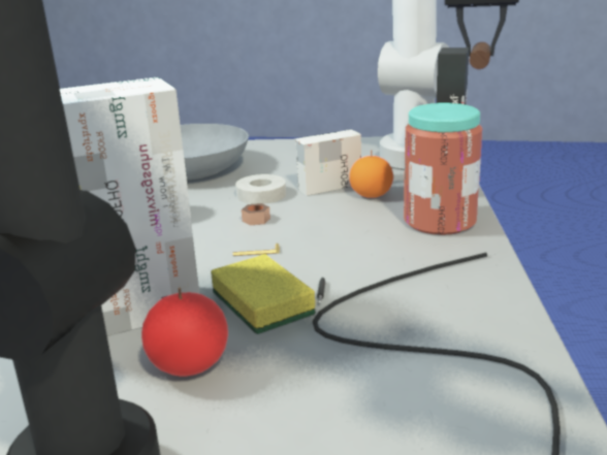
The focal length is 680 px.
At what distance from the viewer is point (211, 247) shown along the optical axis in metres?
0.819

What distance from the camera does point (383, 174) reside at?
91.4 centimetres

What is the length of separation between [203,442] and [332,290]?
0.246 m

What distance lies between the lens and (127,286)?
25.00 inches

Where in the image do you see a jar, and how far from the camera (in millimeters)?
(442, 168), 782 millimeters

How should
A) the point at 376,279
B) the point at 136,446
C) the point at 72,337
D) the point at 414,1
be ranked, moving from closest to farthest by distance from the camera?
the point at 72,337 → the point at 136,446 → the point at 376,279 → the point at 414,1

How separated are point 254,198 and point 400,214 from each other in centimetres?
20.0

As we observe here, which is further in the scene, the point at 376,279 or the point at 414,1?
the point at 414,1

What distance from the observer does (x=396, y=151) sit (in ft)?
3.399

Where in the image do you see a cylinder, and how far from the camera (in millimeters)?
[480,56], 1304 millimeters

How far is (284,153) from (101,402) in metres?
0.765

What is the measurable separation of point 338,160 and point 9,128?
0.647 metres

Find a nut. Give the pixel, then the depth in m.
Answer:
(255, 214), 0.868 m

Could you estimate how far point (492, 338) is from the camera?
0.611m

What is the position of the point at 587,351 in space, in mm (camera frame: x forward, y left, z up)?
(2169, -903, -393)

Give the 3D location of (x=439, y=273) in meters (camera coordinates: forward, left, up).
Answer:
(0.730, -0.145, -0.050)

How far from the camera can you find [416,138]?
78.6 cm

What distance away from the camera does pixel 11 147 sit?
353 mm

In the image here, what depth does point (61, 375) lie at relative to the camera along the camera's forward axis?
40.7 cm

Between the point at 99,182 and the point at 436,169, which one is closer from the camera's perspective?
the point at 99,182
